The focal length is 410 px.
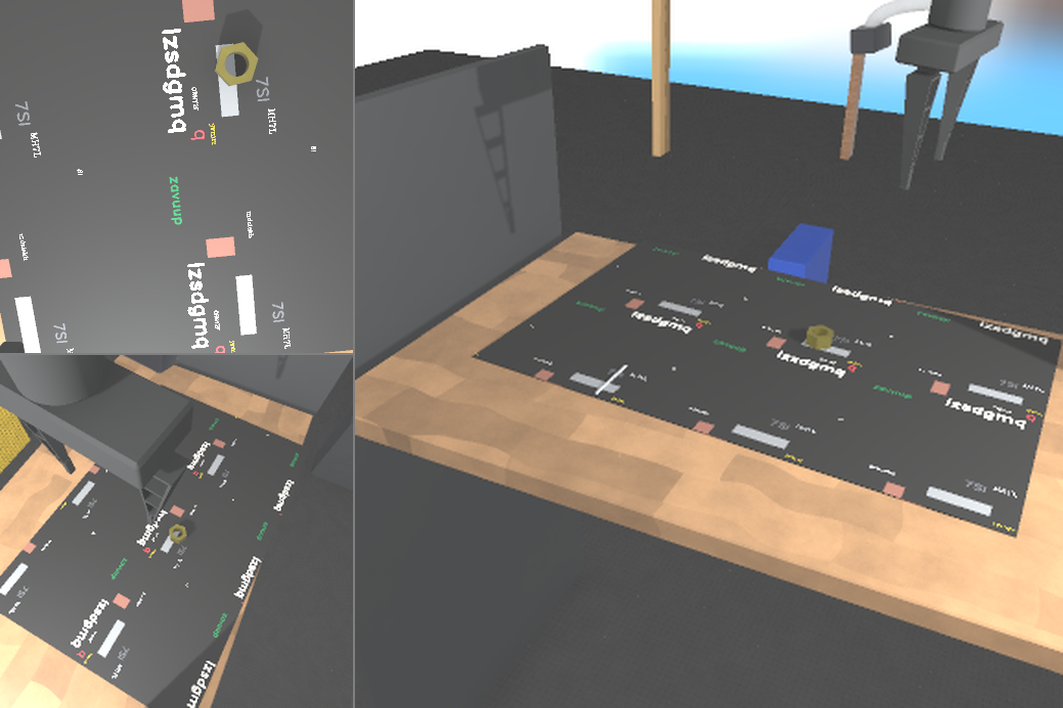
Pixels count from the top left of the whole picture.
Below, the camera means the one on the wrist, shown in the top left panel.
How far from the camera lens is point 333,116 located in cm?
36.4

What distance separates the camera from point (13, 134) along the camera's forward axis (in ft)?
1.242

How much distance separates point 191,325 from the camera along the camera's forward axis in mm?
405

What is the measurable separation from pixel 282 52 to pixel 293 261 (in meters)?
0.194

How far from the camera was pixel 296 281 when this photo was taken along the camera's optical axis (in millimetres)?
393

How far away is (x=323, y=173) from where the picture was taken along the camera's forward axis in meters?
0.374

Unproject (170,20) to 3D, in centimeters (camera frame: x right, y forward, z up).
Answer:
(-0.5, 35.6, 13.5)

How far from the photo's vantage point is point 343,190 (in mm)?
376

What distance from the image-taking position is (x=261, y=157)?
373 mm

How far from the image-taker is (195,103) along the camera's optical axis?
1.205 ft

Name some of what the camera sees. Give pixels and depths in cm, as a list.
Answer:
- nut (245, 54): 34.2 cm

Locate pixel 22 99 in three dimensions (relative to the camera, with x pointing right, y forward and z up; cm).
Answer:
(-13.7, 37.3, 6.8)

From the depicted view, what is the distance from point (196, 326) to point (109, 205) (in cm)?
14.7
